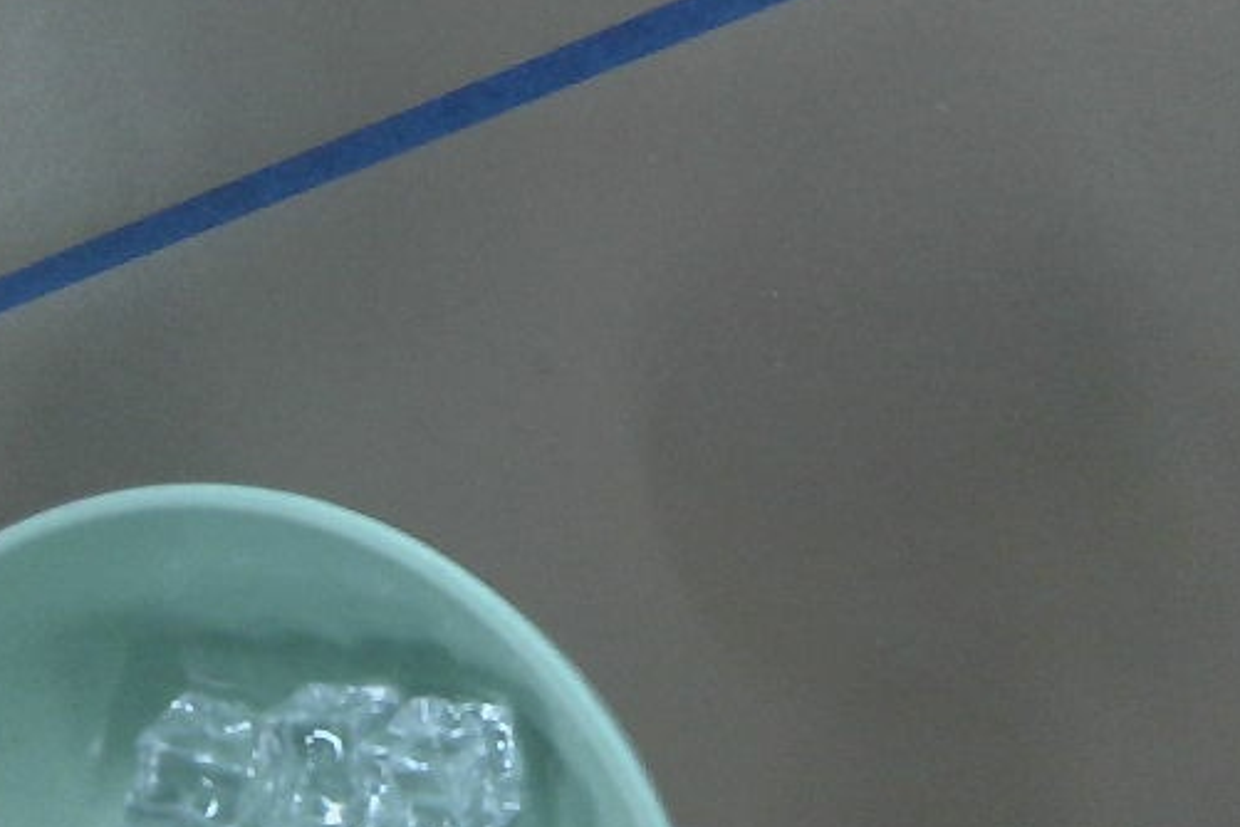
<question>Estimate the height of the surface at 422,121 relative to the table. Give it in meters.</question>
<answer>0.000 m</answer>
